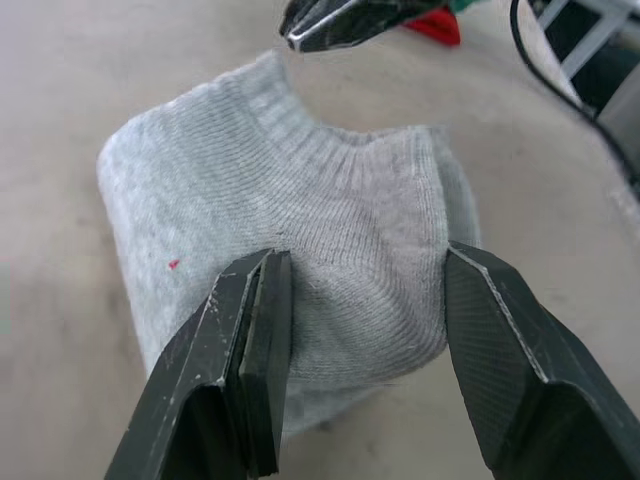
The distance between the lens and the spot at pixel <184, 56> is 15 centimeters.
The spot at pixel <329, 413> has a depth from the camera of 9 centimeters.
The real-world distance between the spot at pixel <103, 150> and the spot at pixel <184, 56> is approximately 6 centimeters.
